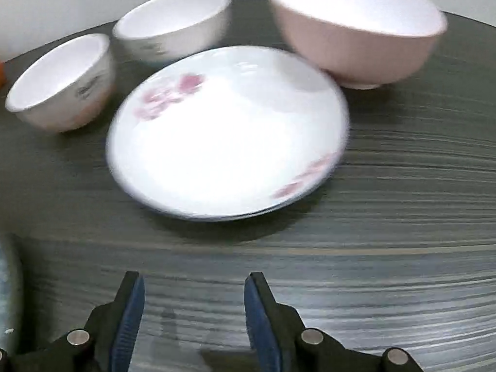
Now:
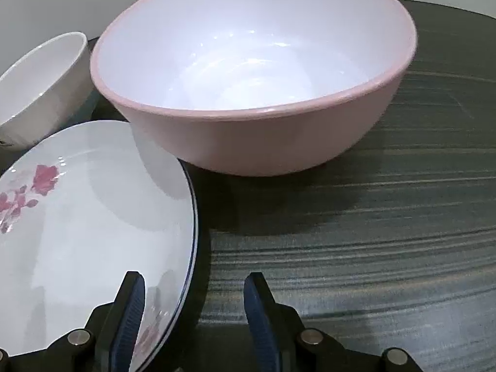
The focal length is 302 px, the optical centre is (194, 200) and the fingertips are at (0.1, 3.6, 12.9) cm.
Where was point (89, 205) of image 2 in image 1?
[236, 101]
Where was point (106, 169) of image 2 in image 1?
[251, 78]
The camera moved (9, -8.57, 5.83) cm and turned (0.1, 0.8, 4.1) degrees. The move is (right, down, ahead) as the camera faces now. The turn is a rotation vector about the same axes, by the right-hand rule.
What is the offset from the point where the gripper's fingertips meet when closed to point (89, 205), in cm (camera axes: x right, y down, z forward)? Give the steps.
Match in image 1: (236, 101)
Lens distortion: small
With the camera's turn undone = (236, 101) rotated by (-0.1, -0.8, -4.1) degrees = (225, 99)
Shift in x = 225 − 89 = 136 px
Pixels from centre = 225 − 194 = 31 px
Depth = (focal length × move right − pixels from centre × move ahead) / shift = (302 × 9 − 31 × 5.83) / 136 = (2718 − 180.73) / 136 = 2537.27 / 136 = 18.7 cm
Right of the camera ≈ -6.8 cm
Down from the camera ≈ 0.4 cm
Offset = (right, down, depth) − fingertips = (-6.8, 0.4, 18.7) − (0.1, 3.6, 12.9) = (-6.9, -3.2, 5.8) cm
Between the fingers? no
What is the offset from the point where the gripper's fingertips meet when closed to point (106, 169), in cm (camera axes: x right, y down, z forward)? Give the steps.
Match in image 1: (251, 78)
Lens distortion: small
With the camera's turn undone = (251, 78) rotated by (-0.1, -0.8, -4.1) degrees = (238, 75)
Shift in x = 238 − 106 = 132 px
Pixels from centre = 238 − 194 = 44 px
Depth = (focal length × move right − pixels from centre × move ahead) / shift = (302 × 9 − 44 × 5.83) / 132 = (2718 − 256.52) / 132 = 2461.48 / 132 = 18.6 cm
Right of the camera ≈ -5.6 cm
Down from the camera ≈ -2.0 cm
Offset = (right, down, depth) − fingertips = (-5.6, -2.0, 18.6) − (0.1, 3.6, 12.9) = (-5.7, -5.6, 5.7) cm
Between the fingers? no
